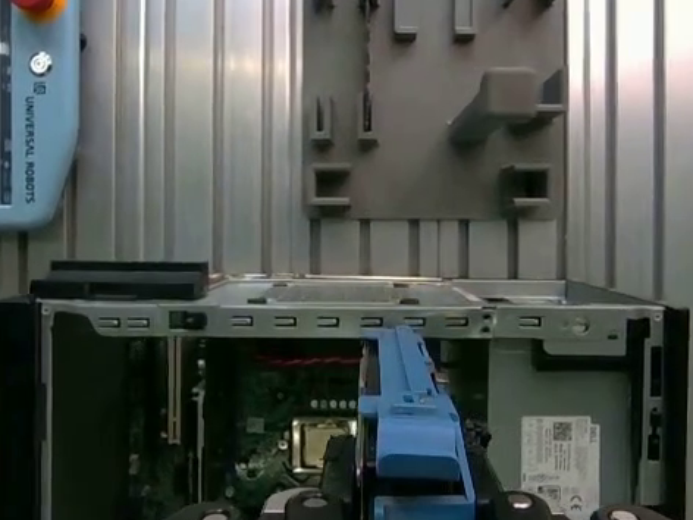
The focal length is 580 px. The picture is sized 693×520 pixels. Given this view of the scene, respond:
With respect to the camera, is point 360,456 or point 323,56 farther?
point 323,56

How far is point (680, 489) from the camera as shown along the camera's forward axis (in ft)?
0.987

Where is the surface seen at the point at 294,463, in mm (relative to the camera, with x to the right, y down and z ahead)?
(-40, 157, 460)

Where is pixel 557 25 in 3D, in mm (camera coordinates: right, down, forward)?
(168, -187, 448)

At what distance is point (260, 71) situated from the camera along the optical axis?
461mm

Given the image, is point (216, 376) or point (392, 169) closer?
point (216, 376)

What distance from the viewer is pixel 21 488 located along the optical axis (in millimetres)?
311

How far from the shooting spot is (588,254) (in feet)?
1.518

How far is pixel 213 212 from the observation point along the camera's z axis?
0.468 metres

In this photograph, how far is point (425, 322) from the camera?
29.9cm

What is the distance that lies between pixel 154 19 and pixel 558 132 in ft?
1.103

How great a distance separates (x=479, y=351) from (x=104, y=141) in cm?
33.4

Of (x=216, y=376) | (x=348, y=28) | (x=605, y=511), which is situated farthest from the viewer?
(x=348, y=28)

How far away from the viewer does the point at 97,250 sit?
0.473 m

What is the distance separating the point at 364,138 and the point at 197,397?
21.8cm

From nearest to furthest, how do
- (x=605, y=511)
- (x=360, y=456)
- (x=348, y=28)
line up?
(x=605, y=511) < (x=360, y=456) < (x=348, y=28)

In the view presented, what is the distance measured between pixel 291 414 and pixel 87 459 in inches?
5.84

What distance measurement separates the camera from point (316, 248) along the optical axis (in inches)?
18.43

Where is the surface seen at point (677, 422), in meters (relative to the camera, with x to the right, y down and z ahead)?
(0.173, 0.085, 0.299)

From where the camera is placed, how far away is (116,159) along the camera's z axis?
46.9cm

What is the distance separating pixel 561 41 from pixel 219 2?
27.6 centimetres

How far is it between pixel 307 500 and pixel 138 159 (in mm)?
409
